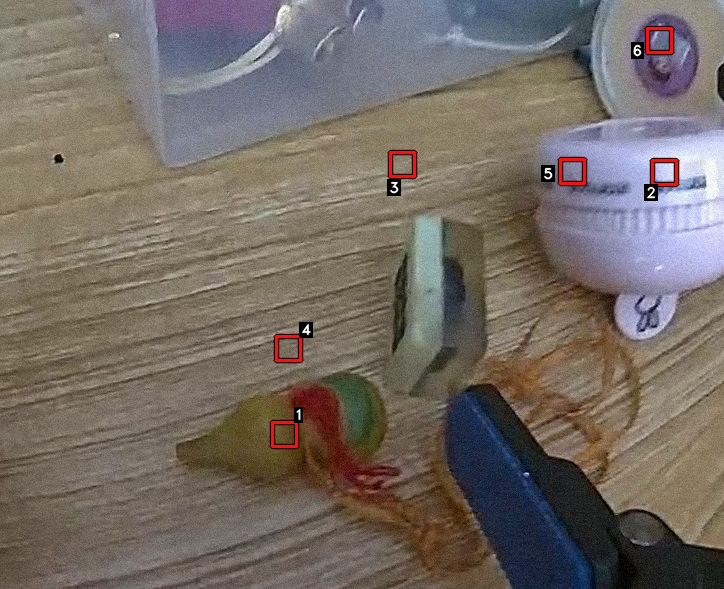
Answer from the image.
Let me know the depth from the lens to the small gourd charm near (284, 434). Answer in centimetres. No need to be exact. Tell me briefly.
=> Close to 12 cm.
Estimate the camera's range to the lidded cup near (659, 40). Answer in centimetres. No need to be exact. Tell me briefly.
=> It's 20 cm away.
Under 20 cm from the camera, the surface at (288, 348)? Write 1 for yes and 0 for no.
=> 1
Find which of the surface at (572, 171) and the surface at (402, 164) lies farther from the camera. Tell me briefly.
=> The farther one is the surface at (402, 164).
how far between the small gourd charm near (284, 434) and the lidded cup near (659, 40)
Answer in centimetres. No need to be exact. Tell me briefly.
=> Approximately 18 cm.
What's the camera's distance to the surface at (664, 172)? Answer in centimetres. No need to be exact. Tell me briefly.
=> Around 13 cm.
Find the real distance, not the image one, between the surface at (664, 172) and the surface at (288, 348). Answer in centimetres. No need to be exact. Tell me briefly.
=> About 9 cm apart.
